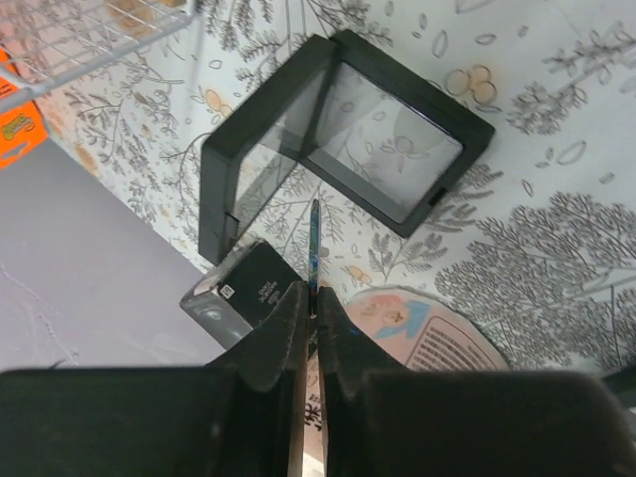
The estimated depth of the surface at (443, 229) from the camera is 197 mm.
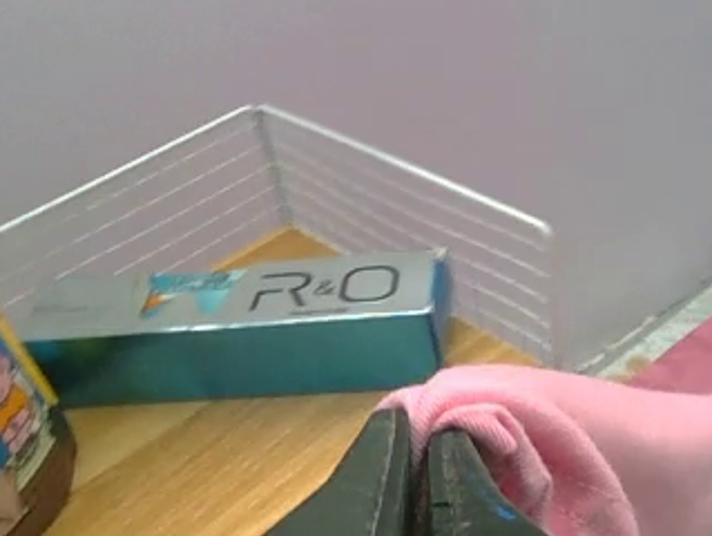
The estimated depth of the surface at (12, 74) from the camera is 491 mm.
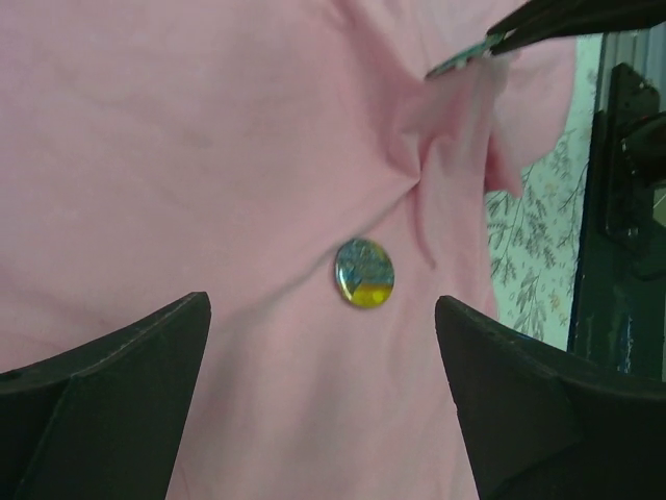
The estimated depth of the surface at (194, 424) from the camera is 205 mm.
